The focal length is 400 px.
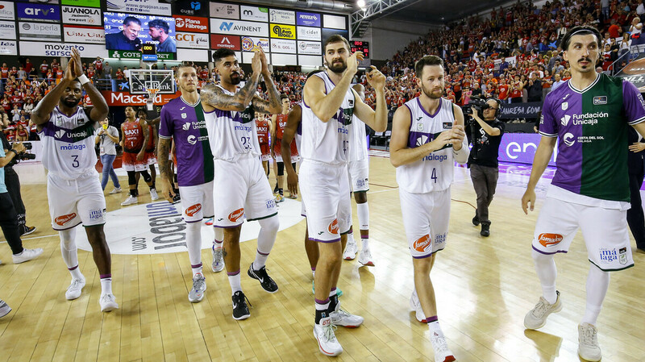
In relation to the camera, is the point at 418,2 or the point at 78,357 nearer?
the point at 78,357

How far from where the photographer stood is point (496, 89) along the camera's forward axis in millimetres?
15500

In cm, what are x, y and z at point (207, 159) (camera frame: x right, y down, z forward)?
(-121, -23, 417)

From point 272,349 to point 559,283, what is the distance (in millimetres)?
2901

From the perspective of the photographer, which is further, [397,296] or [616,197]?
[397,296]

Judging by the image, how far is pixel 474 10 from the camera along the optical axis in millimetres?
28875

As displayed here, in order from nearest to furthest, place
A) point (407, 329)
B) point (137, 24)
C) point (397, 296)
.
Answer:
point (407, 329) < point (397, 296) < point (137, 24)

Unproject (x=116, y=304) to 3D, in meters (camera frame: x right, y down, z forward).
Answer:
(-1.94, 1.16, 3.72)

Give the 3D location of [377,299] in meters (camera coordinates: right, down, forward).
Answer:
(0.52, 1.12, 3.75)

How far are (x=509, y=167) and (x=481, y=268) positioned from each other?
8460mm

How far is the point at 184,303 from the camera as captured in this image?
3.83 metres

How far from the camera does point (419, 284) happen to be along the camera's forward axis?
2.84m

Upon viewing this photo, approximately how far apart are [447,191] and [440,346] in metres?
1.08

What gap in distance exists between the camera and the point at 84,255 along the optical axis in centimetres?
535

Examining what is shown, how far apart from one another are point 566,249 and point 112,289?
4259mm

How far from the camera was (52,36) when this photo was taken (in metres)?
23.7

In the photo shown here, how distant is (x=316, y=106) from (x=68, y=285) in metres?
3.58

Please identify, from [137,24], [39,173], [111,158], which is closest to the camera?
[111,158]

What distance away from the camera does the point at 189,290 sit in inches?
163

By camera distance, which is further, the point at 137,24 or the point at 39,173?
the point at 137,24

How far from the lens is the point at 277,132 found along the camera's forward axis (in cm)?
917

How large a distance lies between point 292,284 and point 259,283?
36cm

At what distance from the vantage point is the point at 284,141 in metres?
3.80
